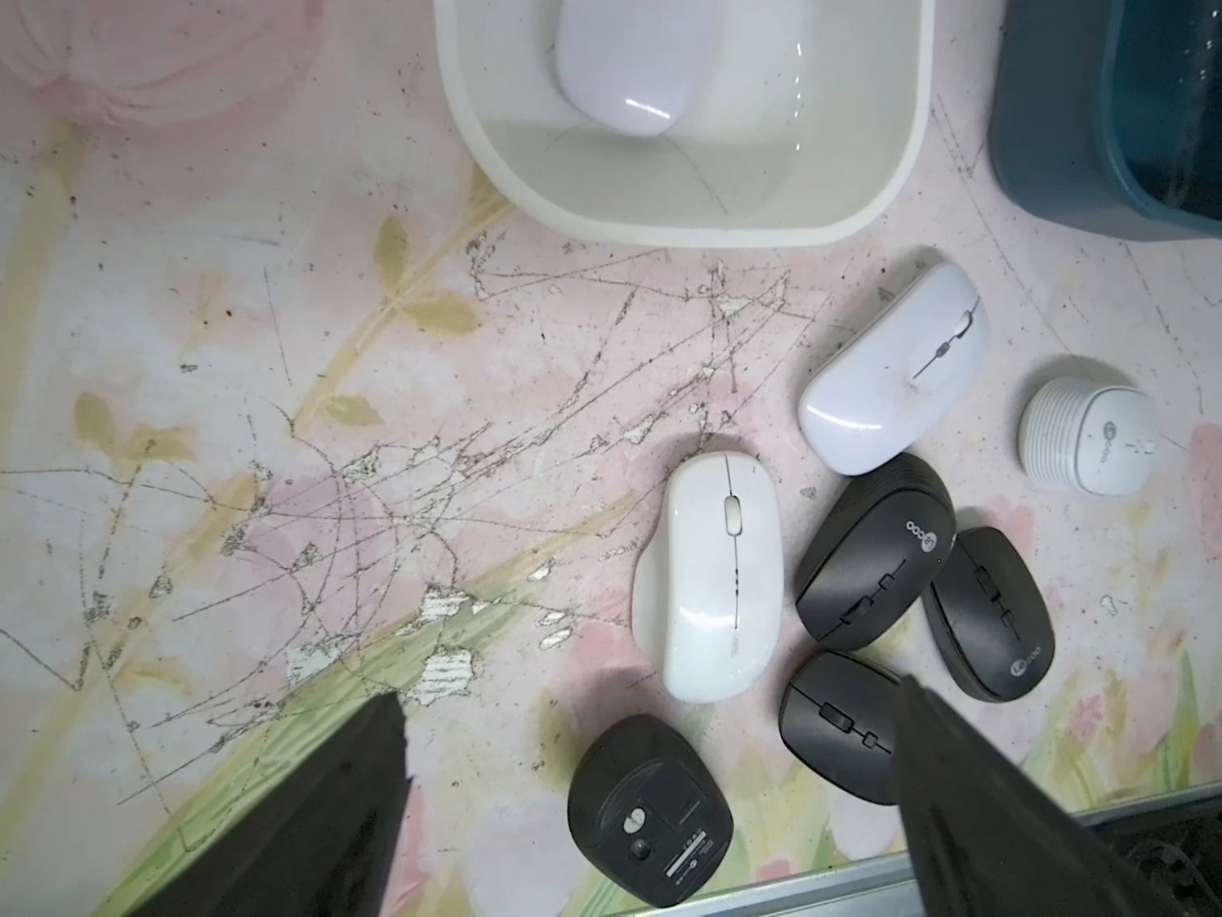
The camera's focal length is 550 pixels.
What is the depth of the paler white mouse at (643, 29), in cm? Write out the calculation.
Actual span ≈ 5.7 cm
Edges: (560, 16), (711, 40)
Apparent span = √((711 − 560)² + (40 − 16)²) = 153 px
Depth = focal length × actual span / apparent span = 550 × 5.7 / 153 = 20.5 cm
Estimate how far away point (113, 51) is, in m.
0.18
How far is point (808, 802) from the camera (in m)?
0.30
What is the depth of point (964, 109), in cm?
27.4
